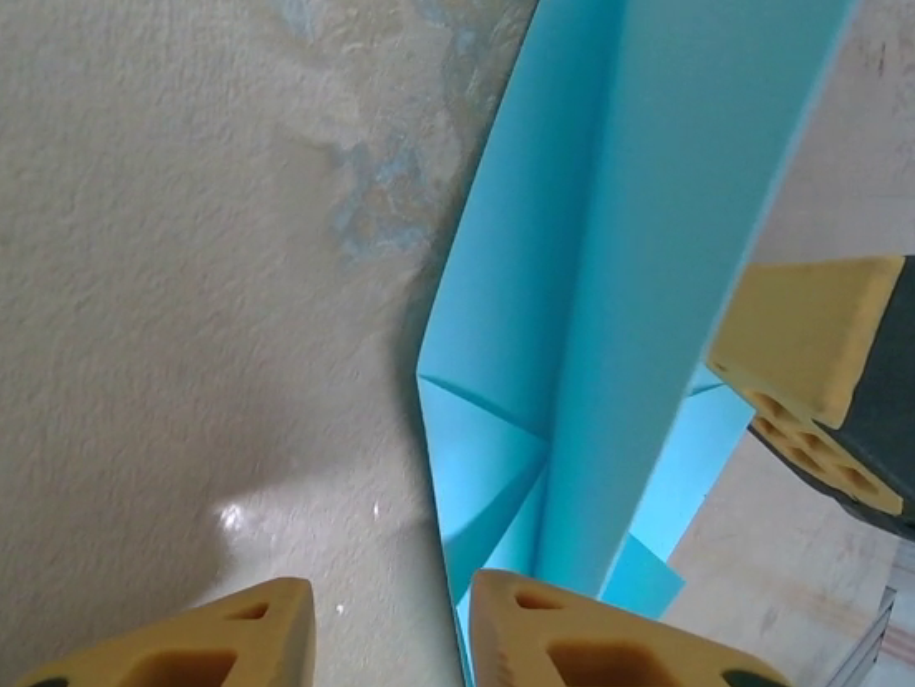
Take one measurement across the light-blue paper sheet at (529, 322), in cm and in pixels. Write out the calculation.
True span: about 4.3 cm
Edge pixels: (436, 298), (696, 366)
Span in the image = sqrt((696 - 436)^2 + (366 - 298)^2) = 269 px
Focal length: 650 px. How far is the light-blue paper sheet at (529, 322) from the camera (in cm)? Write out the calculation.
Distance = focal length * true span / span in the image = 650 * 4.3 / 269 = 10.4 cm
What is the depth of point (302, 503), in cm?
10.6
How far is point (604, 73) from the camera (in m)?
0.118
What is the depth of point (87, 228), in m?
0.075
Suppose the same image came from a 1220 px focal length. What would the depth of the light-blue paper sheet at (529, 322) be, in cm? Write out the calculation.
Distance = focal length * true span / span in the image = 1220 * 4.3 / 269 = 19.5 cm
